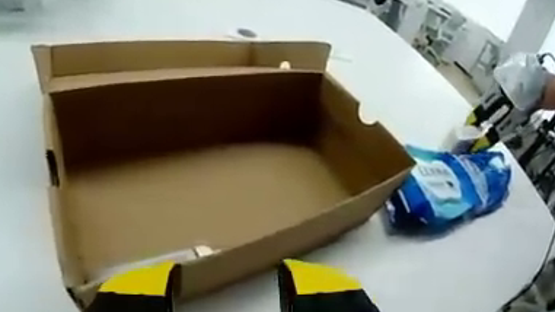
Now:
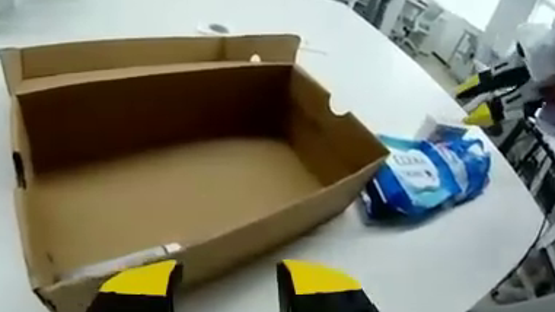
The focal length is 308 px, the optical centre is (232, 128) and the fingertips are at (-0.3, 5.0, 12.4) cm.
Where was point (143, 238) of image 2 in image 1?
[174, 240]
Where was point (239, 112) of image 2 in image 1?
[269, 118]
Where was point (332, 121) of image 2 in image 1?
[361, 130]
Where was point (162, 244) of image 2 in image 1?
[193, 248]
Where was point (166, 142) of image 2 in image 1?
[197, 145]
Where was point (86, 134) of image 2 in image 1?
[119, 135]
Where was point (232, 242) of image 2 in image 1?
[262, 248]
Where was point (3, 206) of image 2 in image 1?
[35, 203]
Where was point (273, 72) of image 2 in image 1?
[302, 79]
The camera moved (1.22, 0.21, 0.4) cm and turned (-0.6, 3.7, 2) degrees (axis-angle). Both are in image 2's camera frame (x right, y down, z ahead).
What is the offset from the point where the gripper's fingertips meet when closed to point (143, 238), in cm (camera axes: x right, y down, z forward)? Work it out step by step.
In image 1: (174, 240)
Lens distortion: too large to triangulate
Estimated depth: about 23.1 cm
Right of the camera: about -7.2 cm
Down from the camera: about 8.9 cm
From the fingertips = (right, down, depth) - fingertips = (-7.2, 8.9, 23.1) - (-0.3, 5.0, 12.4) = (-6.9, 3.9, 10.7) cm
Between the fingers? no
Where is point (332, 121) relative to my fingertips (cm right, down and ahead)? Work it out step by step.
In image 1: (361, 130)
Lens distortion: small
With the camera's turn undone = (361, 130) rotated by (0.6, -3.7, -2) degrees = (338, 123)
Shift in x = 338 - 332 = 6 px, too small to triangulate
Estimated depth: about 30.6 cm
Right of the camera: about 10.3 cm
Down from the camera: about -0.7 cm
From the fingertips = (right, down, depth) - fingertips = (10.3, -0.7, 30.6) - (-0.3, 5.0, 12.4) = (10.6, -5.7, 18.2) cm
Between the fingers? no
